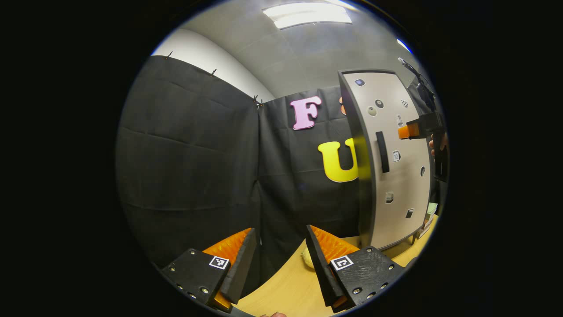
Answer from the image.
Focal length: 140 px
Query: What's the z-distance of the point at (255, 170) from the camera, in inches? Answer in JSON.
Result: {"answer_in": 48.3}
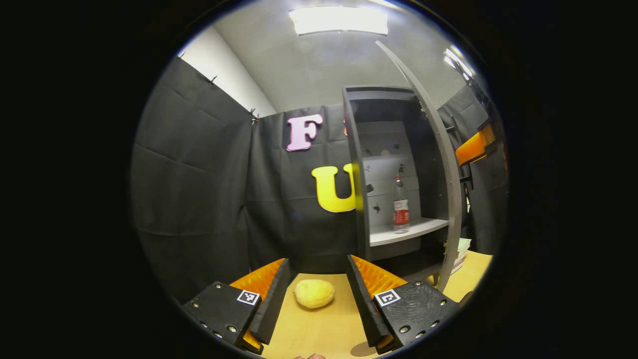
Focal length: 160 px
Query: What's the z-distance of the point at (331, 277) from the camera, in inches? Answer in JSON.
Result: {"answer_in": 30.4}
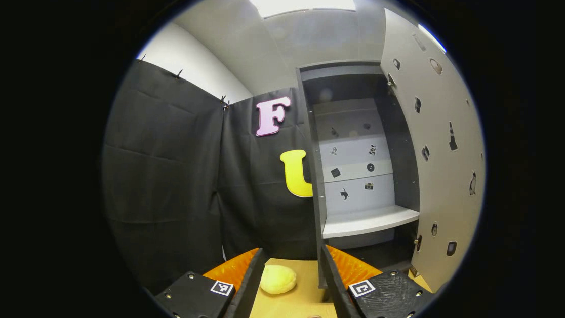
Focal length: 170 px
Query: What's the z-distance of the point at (371, 86) from the camera, in inches? Answer in JSON.
Result: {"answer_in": 22.3}
